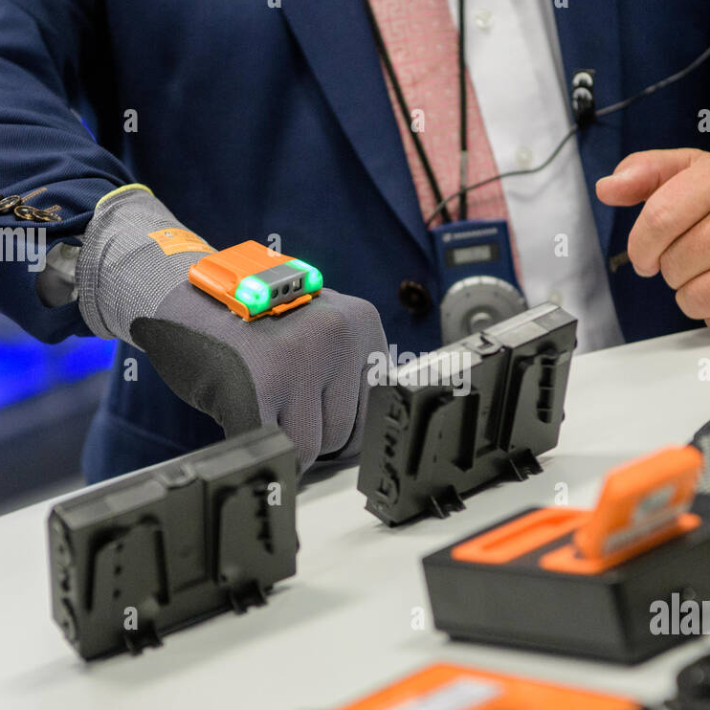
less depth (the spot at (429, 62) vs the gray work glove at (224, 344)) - the gray work glove at (224, 344)
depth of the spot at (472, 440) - 0.91 m
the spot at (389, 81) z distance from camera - 1.33 m
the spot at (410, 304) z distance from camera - 1.32 m
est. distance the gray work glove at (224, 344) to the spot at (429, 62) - 0.46 m
